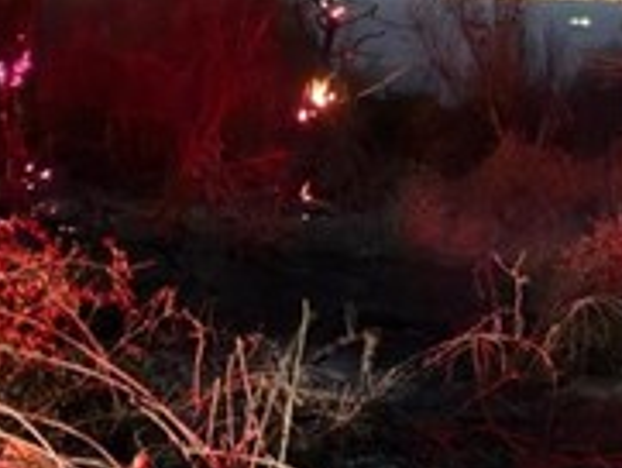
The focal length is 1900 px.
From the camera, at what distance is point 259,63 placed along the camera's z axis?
26.7 meters

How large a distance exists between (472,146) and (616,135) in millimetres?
2692

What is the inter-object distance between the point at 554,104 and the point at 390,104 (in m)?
3.95

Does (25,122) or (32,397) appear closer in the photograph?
(32,397)

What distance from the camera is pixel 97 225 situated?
71.6ft

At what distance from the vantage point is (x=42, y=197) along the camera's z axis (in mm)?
22735

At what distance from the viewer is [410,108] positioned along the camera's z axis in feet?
97.4

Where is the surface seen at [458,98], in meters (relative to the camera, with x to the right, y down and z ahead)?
(2.22, -2.06, 29.05)

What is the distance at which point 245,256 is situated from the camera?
2040cm

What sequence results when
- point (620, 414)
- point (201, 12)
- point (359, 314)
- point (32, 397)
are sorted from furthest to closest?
point (201, 12) → point (359, 314) → point (620, 414) → point (32, 397)

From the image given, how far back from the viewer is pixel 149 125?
2603 cm

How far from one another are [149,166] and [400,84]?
6.92 meters

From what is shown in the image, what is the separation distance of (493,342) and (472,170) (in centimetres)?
1370

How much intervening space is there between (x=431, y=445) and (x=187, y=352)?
314 cm

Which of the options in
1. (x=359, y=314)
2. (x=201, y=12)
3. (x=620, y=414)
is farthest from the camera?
(x=201, y=12)

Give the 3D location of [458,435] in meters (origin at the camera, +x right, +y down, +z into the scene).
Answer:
(0.70, 0.96, 9.16)

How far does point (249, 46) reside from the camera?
2555cm

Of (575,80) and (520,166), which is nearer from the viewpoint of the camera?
(520,166)

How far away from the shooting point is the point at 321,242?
2143cm

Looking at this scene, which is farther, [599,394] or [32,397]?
[599,394]

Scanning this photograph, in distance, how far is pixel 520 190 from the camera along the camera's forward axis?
22.0 m

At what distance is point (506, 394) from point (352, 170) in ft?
48.4

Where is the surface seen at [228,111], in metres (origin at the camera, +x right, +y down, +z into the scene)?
(-1.09, -1.64, 26.04)
